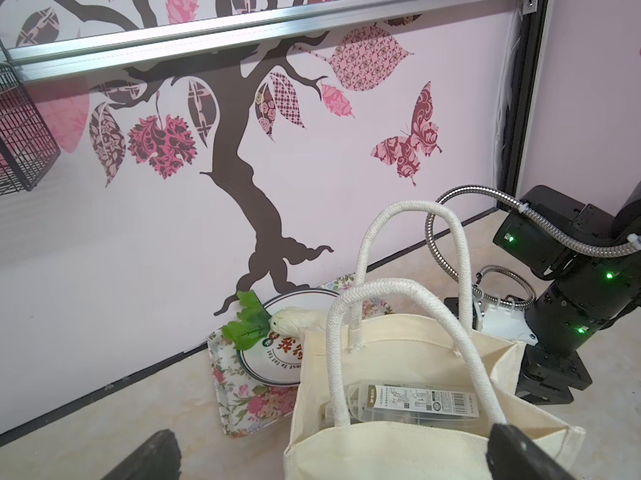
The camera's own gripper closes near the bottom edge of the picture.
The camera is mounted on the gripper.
fingertips → the canvas bag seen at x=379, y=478	22 cm
